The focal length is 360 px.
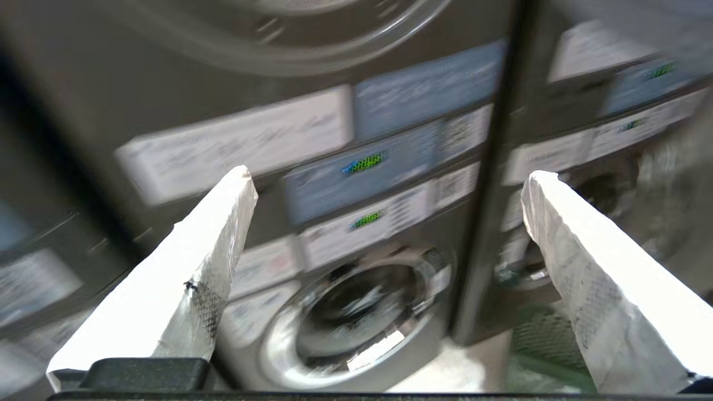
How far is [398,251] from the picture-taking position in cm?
80.7

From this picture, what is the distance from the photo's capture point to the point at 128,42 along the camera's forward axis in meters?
0.354

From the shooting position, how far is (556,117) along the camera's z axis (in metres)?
0.732

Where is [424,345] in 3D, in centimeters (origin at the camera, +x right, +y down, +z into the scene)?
(23.9, 47.7, 121.1)

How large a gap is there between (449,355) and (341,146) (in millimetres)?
1225

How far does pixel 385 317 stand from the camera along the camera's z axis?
3.182ft

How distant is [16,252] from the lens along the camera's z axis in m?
0.433

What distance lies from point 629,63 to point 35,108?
978 mm

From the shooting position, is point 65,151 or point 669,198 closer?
point 65,151

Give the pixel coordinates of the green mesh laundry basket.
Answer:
(546,345)

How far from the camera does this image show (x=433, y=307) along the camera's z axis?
3.477 feet

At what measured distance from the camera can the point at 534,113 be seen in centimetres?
70.7

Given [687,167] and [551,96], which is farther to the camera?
[687,167]

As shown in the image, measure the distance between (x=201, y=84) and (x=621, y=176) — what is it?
118.0 cm

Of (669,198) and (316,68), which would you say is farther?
(669,198)

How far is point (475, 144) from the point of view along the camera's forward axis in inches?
27.94

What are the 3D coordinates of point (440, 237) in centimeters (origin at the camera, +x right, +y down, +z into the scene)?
(20.7, 7.7, 85.7)

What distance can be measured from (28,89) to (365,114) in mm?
385
